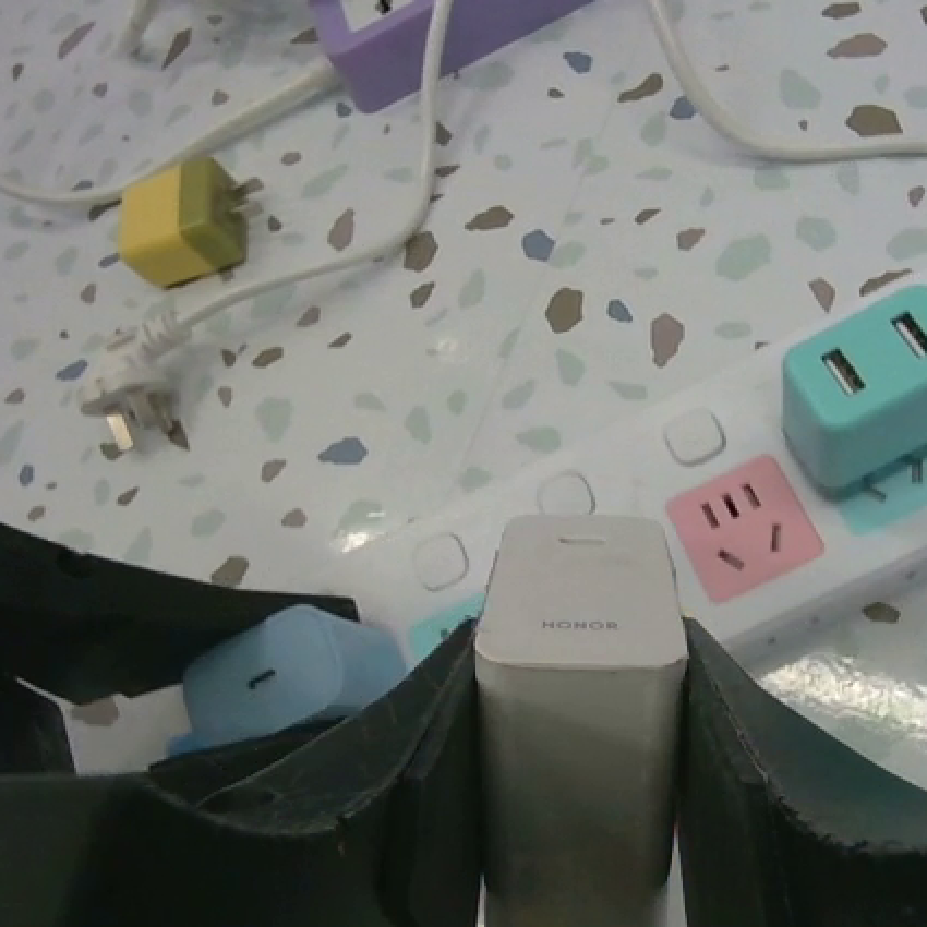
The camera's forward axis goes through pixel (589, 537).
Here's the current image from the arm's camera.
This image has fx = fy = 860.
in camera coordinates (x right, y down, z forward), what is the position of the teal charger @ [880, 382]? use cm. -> (6.7, -3.5, 19.6)
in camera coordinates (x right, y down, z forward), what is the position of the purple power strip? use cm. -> (-8.8, -19.9, 35.2)
